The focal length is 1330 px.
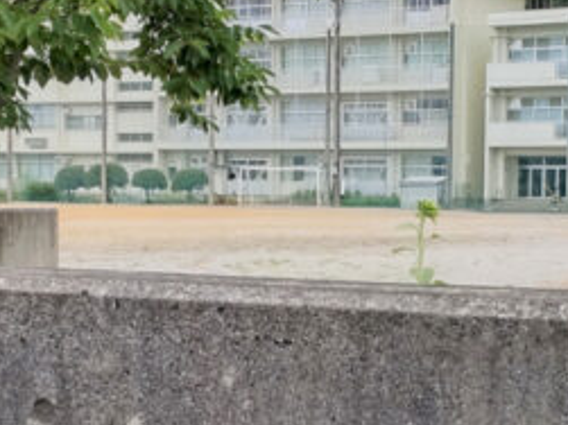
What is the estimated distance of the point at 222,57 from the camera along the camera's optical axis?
6.63m

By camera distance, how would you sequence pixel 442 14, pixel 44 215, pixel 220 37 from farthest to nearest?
pixel 442 14, pixel 44 215, pixel 220 37

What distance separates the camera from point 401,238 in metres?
24.0

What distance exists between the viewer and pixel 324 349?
71.2 inches

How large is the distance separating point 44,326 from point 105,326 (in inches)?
4.6

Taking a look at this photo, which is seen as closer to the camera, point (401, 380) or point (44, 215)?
point (401, 380)

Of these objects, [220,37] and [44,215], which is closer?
[220,37]

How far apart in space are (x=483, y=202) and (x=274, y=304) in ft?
175

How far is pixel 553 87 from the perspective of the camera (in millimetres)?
55259

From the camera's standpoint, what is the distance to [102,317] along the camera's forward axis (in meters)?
2.00

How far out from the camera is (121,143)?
66.8 meters

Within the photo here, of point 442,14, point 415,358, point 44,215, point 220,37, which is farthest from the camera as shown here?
point 442,14

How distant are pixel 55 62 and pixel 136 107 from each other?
200 ft

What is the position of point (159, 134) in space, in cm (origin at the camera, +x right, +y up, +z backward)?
(-604, 380, -6552)

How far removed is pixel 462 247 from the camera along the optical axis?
20.4 metres

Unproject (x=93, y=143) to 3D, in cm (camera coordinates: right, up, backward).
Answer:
(-951, 345, -6750)

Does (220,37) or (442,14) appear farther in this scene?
(442,14)

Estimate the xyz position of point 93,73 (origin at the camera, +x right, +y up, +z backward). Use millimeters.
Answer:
(-912, 669, -6485)

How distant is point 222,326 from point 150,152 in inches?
2543

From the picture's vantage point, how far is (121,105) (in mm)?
66852

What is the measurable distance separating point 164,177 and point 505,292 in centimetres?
6201

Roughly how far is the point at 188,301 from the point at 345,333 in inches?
10.1

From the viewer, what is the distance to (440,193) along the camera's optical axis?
56.6 meters
